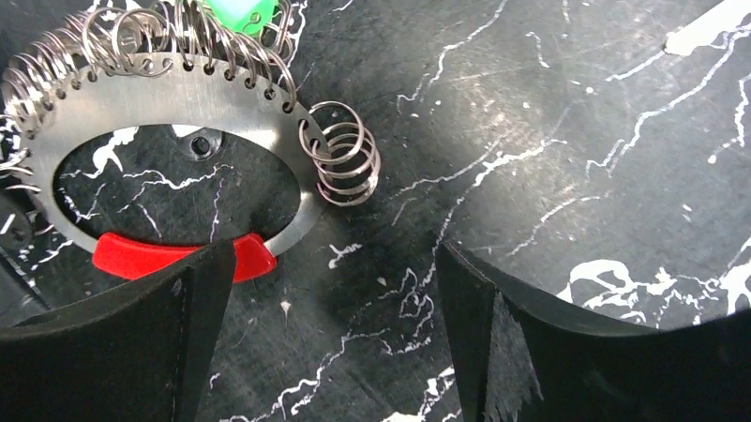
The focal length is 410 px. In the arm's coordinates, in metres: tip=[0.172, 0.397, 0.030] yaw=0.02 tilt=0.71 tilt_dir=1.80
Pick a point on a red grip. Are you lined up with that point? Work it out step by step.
Red grip: pixel (128, 258)
Spot straight below the gripper: (339, 239)
Error right in the image: about -0.089 m
Error up in the image: about -0.009 m
Image right, in the arm's axes = (cos(yaw), sin(yaw)) = (cos(0.02), sin(0.02)) = (1.000, 0.020)
Image up, in the arm's axes = (-sin(yaw), cos(yaw)) = (-0.020, 1.000)
Move = error right * image right + error up * image up = -0.089 * (1.000, 0.020) + (-0.009) * (-0.020, 1.000) = (-0.089, -0.011) m
Goal = tip + move = (0.172, 0.397) + (-0.089, -0.011) = (0.083, 0.386) m
Distance to move = sqrt((-0.089)^2 + (-0.011)^2) = 0.090 m
Lined up (within 0.02 m)? 0.090 >= 0.02, so no
